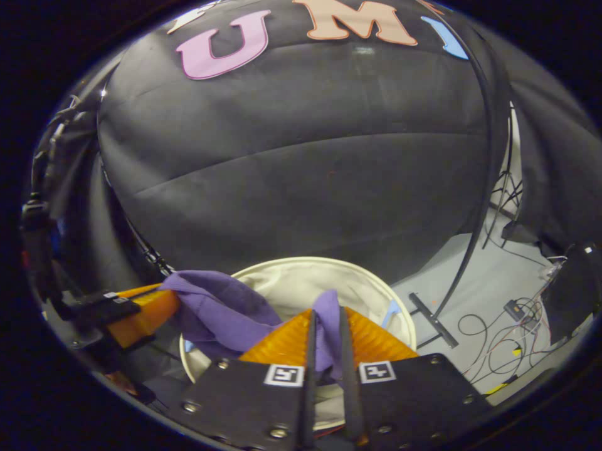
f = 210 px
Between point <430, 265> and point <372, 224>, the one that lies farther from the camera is point <430, 265>.
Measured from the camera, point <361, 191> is 52.9cm away.
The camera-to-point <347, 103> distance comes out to 40.0cm.
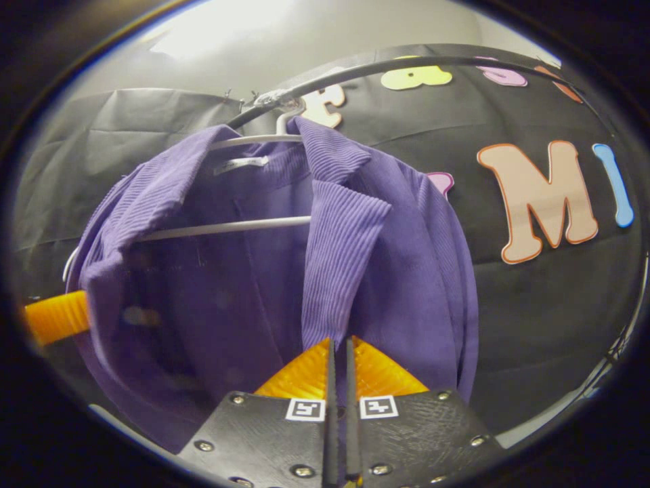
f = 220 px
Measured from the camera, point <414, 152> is 45.6cm away.
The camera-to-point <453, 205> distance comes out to 41.4cm.
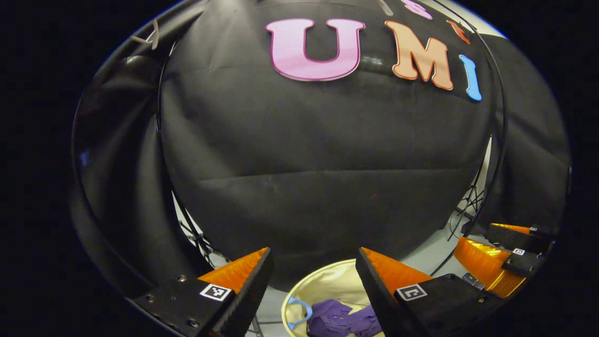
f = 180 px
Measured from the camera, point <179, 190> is 45.6cm away.
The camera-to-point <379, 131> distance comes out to 47.2cm.
